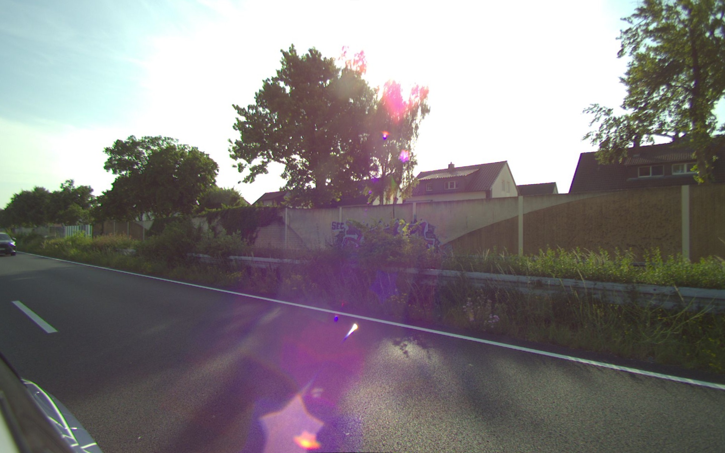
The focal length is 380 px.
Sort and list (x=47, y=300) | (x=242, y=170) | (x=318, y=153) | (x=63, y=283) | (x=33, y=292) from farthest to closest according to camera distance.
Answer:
(x=242, y=170) → (x=318, y=153) → (x=63, y=283) → (x=33, y=292) → (x=47, y=300)

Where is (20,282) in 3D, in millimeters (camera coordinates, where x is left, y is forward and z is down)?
(10575, 11826, 1763)

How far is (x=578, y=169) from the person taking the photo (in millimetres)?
37101

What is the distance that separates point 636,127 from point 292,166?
2177cm

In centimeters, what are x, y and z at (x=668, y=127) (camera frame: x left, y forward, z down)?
(-1349, 1630, -409)

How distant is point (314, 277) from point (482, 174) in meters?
38.7

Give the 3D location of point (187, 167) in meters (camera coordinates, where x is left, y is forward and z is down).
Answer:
(22.58, 50.31, -7.52)

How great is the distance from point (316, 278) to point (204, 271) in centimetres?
552

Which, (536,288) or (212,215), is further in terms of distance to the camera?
(212,215)

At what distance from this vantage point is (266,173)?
102ft

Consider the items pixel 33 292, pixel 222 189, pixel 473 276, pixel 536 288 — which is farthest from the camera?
pixel 222 189

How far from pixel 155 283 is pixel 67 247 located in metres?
19.0

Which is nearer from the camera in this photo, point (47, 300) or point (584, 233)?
point (47, 300)

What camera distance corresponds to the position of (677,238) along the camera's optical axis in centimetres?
1425

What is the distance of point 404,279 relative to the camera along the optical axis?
7541mm

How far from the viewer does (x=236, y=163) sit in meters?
32.2

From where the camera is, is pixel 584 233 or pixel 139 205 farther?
pixel 139 205

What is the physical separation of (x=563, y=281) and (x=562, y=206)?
42.3 ft

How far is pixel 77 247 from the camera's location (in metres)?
24.1

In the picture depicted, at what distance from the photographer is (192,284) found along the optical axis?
10892 millimetres

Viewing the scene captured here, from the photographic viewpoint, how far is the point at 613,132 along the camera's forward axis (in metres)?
21.4

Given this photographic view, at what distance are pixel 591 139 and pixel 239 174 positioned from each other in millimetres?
26917

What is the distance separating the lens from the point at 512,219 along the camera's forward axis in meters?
18.3
